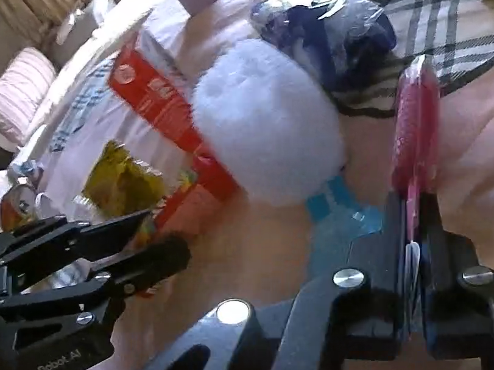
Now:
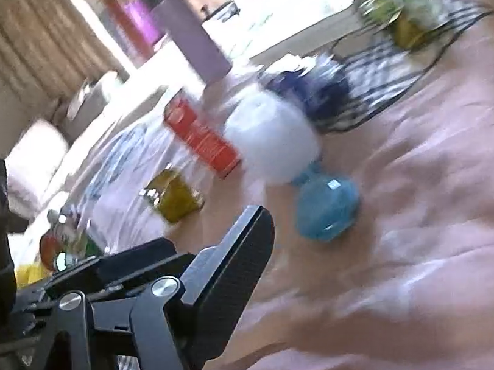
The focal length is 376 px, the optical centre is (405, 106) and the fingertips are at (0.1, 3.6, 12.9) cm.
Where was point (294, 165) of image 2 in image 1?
[301, 174]
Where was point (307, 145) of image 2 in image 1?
[323, 141]
